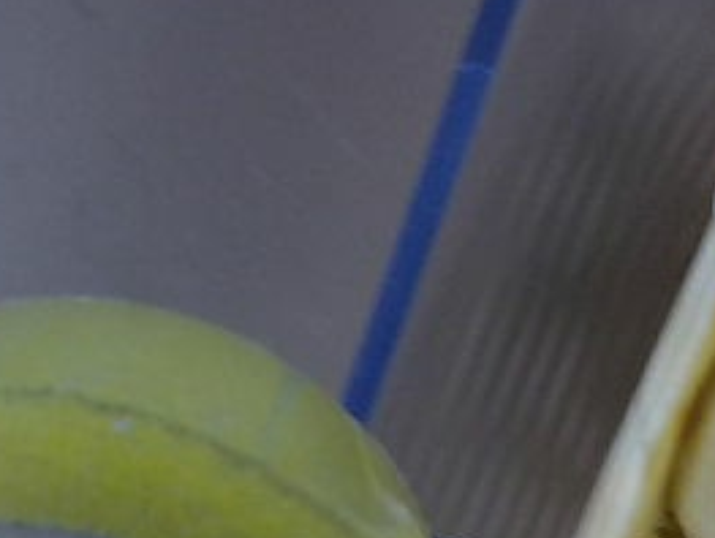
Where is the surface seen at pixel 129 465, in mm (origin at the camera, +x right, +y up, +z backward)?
(-23, -20, -125)

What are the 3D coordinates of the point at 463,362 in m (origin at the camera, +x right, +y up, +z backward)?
(0.031, -0.028, -0.371)

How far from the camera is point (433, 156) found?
0.363 meters

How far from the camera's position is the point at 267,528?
0.417 ft

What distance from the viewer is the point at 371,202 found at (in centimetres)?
36.4

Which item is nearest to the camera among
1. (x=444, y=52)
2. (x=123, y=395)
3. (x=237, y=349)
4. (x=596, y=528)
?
(x=123, y=395)

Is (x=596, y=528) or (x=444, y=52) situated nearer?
(x=596, y=528)

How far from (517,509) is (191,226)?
5.06 inches

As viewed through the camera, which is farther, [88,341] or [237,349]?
[237,349]

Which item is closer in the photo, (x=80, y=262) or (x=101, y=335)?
(x=101, y=335)

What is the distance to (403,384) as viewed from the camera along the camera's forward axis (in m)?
0.372

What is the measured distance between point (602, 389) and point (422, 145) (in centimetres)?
8.9

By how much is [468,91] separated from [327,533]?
24.8 cm

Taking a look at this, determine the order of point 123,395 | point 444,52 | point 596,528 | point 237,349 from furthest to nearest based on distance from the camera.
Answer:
point 444,52, point 596,528, point 237,349, point 123,395

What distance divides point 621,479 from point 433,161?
0.108 meters

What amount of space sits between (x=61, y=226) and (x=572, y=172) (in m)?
0.147

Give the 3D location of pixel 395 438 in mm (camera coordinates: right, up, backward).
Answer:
(11, -51, -375)

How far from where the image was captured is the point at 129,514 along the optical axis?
4.95 inches

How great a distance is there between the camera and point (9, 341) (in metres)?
0.141

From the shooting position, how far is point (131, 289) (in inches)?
14.39

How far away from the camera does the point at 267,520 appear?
0.127 meters

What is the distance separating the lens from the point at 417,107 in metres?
0.361

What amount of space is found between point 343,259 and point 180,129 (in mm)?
60
